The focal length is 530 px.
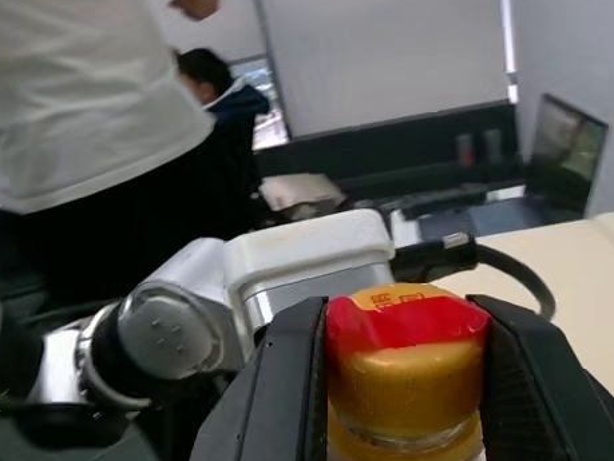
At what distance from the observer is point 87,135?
2.556 ft

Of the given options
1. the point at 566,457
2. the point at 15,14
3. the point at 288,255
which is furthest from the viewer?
the point at 15,14

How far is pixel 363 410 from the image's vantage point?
0.083 metres

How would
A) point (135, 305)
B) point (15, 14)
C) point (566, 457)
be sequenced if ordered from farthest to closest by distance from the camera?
1. point (15, 14)
2. point (135, 305)
3. point (566, 457)

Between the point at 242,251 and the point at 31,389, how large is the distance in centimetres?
19.7

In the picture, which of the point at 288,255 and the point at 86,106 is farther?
the point at 86,106

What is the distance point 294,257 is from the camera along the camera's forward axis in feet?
0.454

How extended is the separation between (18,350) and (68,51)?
0.590 metres

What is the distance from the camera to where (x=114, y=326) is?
0.274m

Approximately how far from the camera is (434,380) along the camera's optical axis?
78 millimetres

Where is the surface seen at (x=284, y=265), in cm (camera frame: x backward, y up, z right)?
(-13.8, -0.9, -0.6)

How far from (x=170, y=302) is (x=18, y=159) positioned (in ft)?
2.058

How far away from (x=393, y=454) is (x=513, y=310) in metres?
0.031

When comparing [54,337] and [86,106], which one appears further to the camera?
[86,106]

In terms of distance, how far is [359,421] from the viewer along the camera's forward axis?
84mm

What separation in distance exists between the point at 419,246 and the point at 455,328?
0.389 feet

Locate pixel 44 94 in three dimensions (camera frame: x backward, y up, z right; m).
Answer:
(-0.753, 0.185, -0.357)

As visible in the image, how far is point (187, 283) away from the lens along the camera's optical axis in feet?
0.862

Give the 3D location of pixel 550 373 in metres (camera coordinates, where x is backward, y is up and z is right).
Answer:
(-0.067, -0.019, 0.032)

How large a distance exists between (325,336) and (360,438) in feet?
0.061

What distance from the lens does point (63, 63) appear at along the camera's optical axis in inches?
29.66

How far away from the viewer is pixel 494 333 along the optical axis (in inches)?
3.19

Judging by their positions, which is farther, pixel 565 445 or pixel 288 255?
pixel 288 255
